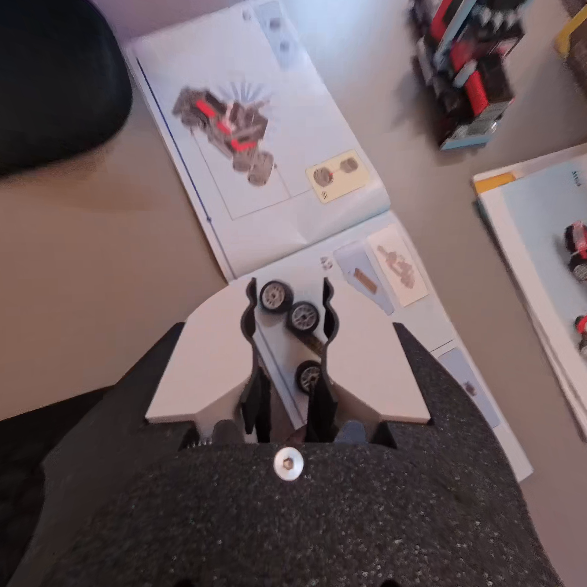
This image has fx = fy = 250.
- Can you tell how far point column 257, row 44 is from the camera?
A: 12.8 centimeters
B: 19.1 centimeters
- B
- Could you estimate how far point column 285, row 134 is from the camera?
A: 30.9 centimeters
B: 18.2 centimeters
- B
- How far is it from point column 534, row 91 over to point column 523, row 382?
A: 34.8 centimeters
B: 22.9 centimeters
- B
